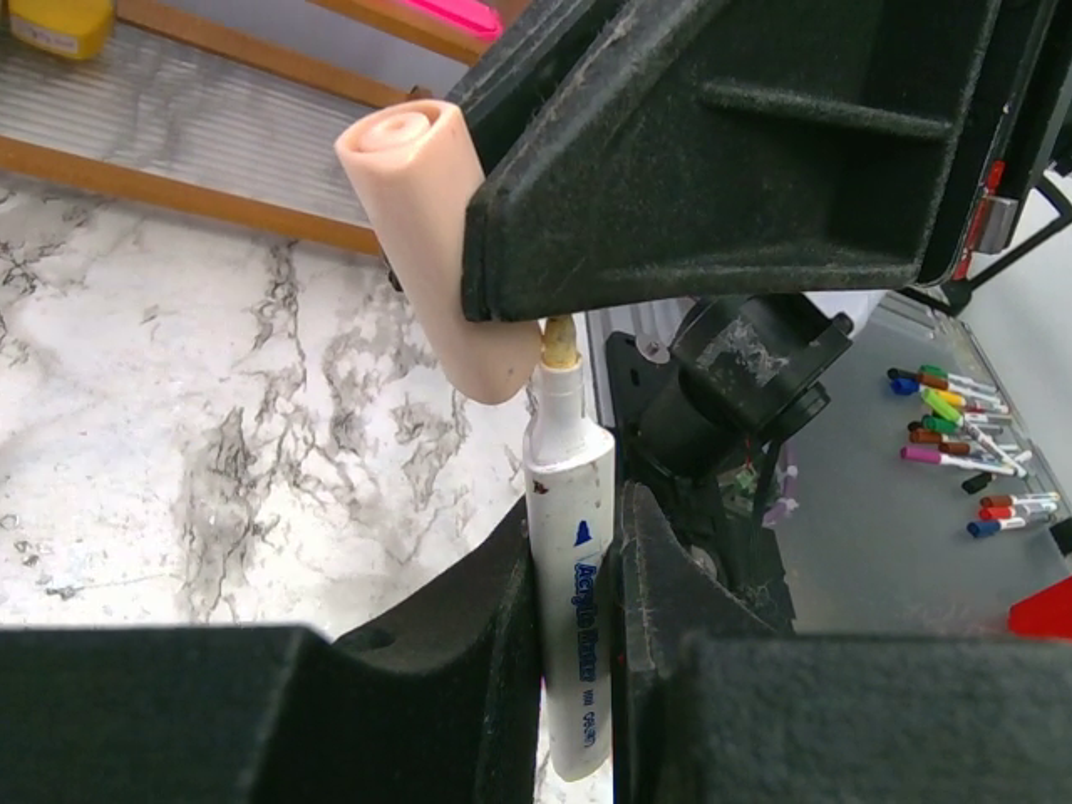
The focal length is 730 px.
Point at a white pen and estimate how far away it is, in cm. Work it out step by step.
Position in the image: (566, 486)
Edge pixels: (531, 547), (608, 547)
Apparent size = 608 - 531 = 77 px
Physical size ≈ 1.1 cm
Distance from the camera = focal length × physical size / apparent size = 730 × 1.1 / 77 = 10.4 cm
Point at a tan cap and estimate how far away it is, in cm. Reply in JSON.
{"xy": [436, 233], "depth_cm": 6.8}
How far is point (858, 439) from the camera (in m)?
0.632
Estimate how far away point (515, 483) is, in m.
0.414
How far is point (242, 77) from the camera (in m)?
0.494
